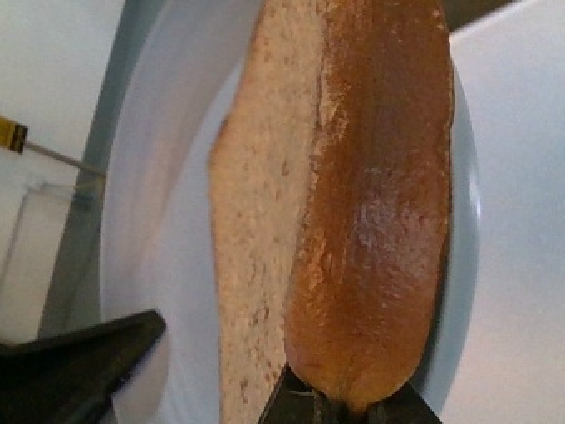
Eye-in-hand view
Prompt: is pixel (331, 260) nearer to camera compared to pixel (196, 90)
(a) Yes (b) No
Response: (a)

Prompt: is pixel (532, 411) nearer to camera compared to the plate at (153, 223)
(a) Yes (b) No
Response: (b)

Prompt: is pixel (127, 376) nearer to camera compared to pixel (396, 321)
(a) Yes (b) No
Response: (b)

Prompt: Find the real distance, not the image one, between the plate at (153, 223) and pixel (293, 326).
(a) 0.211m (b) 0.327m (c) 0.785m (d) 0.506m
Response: (a)

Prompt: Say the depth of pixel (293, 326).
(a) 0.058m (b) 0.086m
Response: (b)

